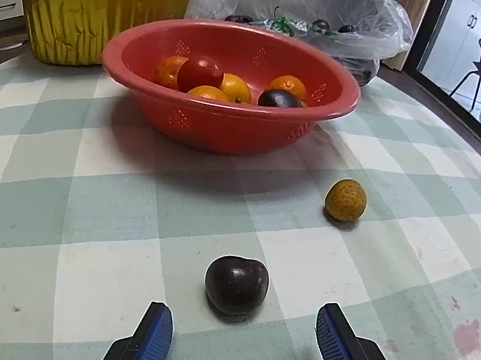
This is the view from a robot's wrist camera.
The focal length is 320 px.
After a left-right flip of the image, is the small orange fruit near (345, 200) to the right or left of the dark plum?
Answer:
left
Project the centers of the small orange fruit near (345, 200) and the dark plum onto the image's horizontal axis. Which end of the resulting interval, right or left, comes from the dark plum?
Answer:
left
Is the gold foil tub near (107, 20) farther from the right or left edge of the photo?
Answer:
right
